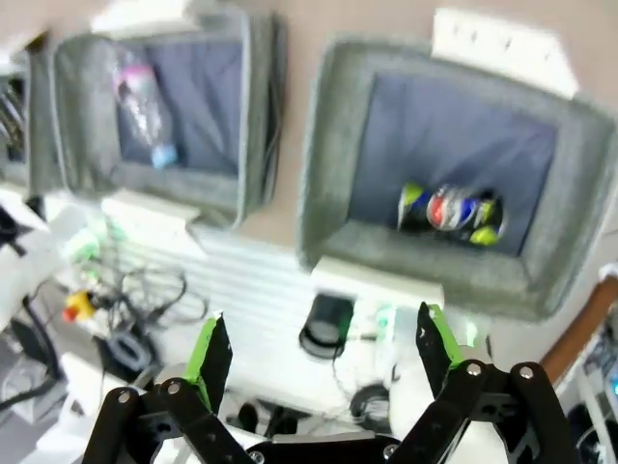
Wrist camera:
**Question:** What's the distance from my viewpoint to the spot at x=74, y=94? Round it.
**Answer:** approx. 37 cm

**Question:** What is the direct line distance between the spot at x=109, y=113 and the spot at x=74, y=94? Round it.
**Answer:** approx. 6 cm

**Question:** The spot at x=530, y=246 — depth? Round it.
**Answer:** approx. 35 cm

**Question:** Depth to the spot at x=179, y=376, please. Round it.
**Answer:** approx. 10 cm

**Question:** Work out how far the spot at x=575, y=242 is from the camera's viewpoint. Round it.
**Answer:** approx. 28 cm

